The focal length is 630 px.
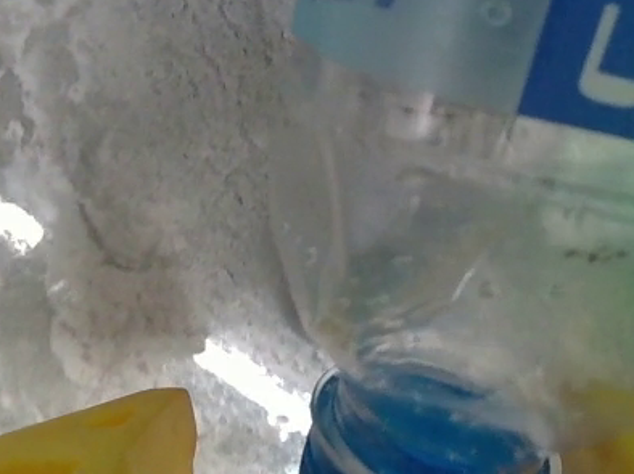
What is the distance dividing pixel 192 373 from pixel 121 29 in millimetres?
57

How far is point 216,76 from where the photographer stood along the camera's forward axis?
0.093 meters

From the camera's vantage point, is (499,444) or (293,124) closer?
(499,444)

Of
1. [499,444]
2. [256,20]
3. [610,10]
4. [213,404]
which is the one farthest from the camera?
[213,404]

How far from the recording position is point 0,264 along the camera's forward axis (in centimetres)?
10.0

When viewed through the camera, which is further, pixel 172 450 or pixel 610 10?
pixel 172 450

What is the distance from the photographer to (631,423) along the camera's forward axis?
7.2cm

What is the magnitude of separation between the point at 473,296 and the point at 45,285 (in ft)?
0.230

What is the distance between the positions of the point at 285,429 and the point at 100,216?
0.165ft

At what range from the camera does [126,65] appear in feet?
0.298

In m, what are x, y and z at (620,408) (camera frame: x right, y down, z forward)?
(0.032, 0.018, 0.067)

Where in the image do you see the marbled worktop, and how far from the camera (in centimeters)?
(82, 40), 8.9 centimeters

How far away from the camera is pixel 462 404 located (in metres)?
0.067

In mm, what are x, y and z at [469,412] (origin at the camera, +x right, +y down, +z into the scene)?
(16, 18, 67)

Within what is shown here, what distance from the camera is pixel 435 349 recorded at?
0.215ft

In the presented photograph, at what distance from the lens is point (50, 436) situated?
0.079 meters

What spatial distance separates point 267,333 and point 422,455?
1.75 inches

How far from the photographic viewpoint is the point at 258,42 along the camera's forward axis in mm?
92
